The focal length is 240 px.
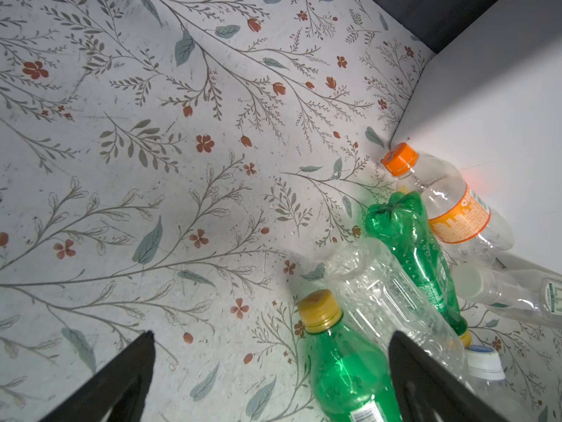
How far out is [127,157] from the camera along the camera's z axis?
180mm

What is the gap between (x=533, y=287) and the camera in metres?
0.27

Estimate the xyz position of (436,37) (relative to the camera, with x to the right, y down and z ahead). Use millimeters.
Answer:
(267, -280, 422)

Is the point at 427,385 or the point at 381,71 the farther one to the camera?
the point at 381,71

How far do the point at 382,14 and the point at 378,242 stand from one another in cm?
35.2

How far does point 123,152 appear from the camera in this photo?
180mm

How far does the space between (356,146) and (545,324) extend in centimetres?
27.6

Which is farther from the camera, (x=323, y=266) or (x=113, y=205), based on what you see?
(x=323, y=266)

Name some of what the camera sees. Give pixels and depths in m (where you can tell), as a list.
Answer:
- green bottle (341, 368): 0.165 m
- crumpled clear bottle (389, 303)

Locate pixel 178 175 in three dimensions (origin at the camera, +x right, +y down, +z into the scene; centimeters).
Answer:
(-8.5, -2.7, 19.4)

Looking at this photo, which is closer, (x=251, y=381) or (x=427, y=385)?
(x=427, y=385)

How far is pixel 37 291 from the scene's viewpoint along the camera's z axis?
14.3 centimetres

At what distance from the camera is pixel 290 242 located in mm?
222

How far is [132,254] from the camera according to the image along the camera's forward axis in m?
0.17

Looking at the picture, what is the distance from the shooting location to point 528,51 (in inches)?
7.40

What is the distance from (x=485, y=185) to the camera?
0.27 m

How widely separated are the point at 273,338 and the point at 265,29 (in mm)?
298

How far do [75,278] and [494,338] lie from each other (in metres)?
0.45
